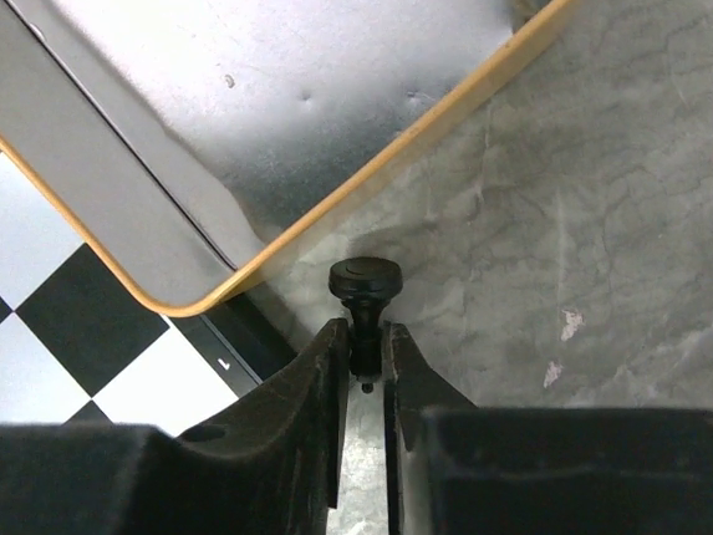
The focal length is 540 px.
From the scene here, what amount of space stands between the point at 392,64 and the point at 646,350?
10.3 centimetres

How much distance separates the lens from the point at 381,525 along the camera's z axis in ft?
0.527

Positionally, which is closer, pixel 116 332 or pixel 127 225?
pixel 127 225

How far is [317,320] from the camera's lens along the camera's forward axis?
0.155 meters

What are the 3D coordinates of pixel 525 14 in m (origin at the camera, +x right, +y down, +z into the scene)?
(0.043, -0.064, 0.133)

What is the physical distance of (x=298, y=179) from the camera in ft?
0.488

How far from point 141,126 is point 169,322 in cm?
5.5

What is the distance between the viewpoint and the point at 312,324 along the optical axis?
0.510 feet

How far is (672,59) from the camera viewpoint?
0.132m

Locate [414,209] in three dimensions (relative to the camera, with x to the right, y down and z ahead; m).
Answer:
(0.016, -0.016, 0.147)

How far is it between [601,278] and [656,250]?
16 millimetres

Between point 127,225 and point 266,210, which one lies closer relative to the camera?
point 127,225

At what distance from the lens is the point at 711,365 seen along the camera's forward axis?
0.460 feet

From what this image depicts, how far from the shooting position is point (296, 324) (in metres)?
0.156

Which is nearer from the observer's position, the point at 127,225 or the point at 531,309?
the point at 127,225

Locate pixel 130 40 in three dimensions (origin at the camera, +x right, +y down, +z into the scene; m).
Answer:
(-0.062, -0.063, 0.152)

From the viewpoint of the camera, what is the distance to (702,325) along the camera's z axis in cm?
13.9

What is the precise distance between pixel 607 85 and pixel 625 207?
0.032 m

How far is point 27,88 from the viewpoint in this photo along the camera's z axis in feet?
0.443

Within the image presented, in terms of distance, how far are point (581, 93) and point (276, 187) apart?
0.085 meters

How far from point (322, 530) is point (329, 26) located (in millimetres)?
120
